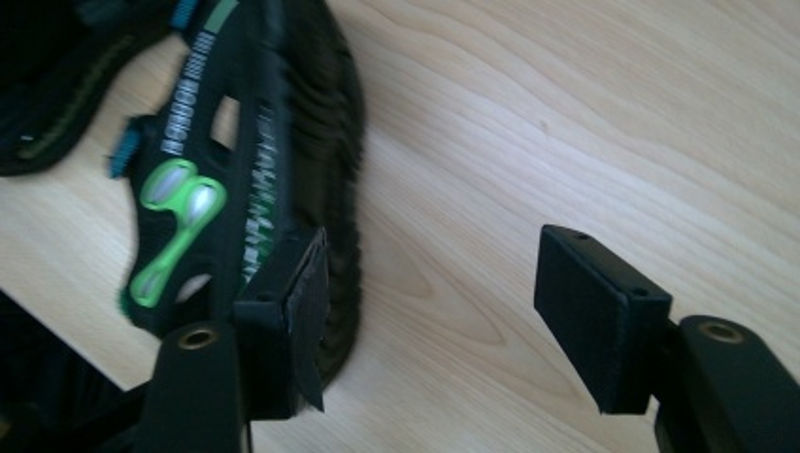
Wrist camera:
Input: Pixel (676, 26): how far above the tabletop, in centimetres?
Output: 0 cm
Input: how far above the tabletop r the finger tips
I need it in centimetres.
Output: 8 cm
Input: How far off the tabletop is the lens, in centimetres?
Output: 20 cm
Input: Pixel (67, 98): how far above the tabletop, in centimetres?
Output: 2 cm
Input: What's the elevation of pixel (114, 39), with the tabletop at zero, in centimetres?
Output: 2 cm
